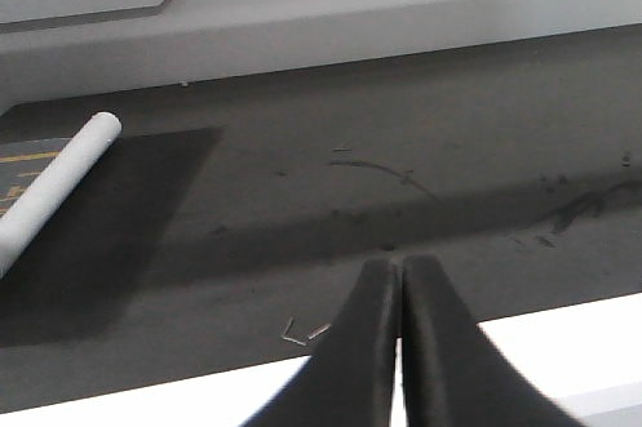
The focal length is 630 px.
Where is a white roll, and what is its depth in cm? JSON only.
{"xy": [35, 207], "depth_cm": 56.2}
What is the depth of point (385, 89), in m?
0.90
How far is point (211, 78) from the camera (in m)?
1.02
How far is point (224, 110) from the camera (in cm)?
86.9
